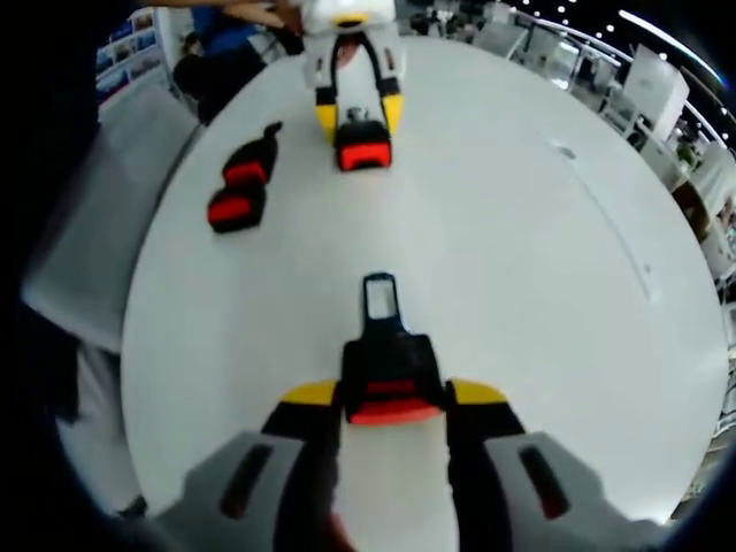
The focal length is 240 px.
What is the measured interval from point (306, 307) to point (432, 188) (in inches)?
5.82

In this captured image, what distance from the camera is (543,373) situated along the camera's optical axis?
0.129 metres

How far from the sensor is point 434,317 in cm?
15.0

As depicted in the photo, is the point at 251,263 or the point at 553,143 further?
the point at 553,143

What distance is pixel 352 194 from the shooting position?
0.658 ft

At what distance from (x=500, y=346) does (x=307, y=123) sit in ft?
1.104

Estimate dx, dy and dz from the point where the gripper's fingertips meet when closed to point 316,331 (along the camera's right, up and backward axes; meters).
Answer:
(-0.043, 0.028, -0.021)

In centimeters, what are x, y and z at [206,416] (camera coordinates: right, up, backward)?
(-11.8, -9.5, -11.5)

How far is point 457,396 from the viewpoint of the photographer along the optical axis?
89 millimetres

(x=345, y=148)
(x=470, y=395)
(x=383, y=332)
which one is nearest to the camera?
(x=470, y=395)

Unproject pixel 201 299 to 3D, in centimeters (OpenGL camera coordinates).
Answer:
(-14.0, -1.7, -15.6)

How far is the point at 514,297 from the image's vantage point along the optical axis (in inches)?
6.13

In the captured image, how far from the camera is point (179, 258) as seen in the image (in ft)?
0.575

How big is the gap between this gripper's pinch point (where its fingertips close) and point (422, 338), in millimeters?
35

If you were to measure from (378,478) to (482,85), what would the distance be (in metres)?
0.674

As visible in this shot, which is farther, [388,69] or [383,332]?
[388,69]

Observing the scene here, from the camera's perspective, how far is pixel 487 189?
8.12 inches

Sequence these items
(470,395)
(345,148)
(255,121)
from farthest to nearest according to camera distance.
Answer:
1. (255,121)
2. (345,148)
3. (470,395)

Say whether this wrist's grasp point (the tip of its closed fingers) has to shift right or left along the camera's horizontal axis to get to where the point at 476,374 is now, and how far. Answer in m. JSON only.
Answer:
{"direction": "right", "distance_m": 0.056}

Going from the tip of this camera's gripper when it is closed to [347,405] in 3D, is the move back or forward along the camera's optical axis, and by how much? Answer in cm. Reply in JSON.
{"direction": "back", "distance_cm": 2.3}

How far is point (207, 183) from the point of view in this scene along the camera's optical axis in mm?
225

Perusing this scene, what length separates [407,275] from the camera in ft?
0.539

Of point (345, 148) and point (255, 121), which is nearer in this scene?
point (345, 148)

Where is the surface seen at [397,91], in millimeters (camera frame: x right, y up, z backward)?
(18, 182, -187)

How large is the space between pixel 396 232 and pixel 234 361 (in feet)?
0.489

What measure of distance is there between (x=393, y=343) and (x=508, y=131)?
0.345 metres
